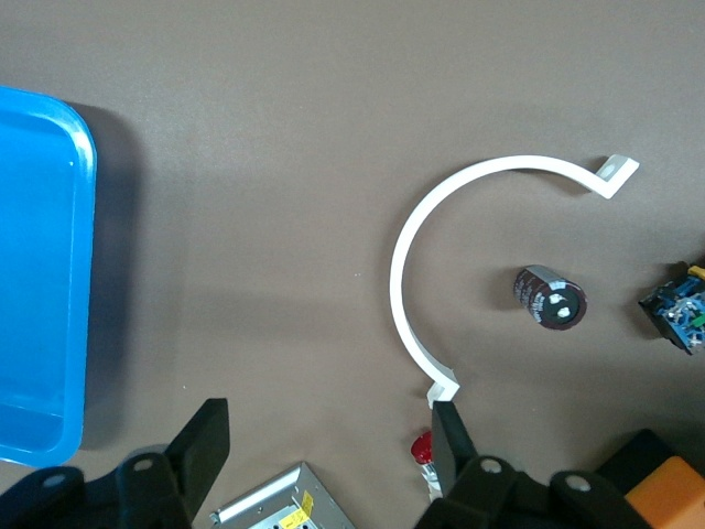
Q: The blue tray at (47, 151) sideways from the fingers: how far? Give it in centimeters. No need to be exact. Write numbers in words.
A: twenty centimetres to the left
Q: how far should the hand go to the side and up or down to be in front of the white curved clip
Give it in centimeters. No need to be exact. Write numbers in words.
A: sixteen centimetres to the right, eleven centimetres up
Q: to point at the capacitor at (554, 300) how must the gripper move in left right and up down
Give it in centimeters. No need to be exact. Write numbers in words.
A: twelve centimetres to the right, four centimetres up
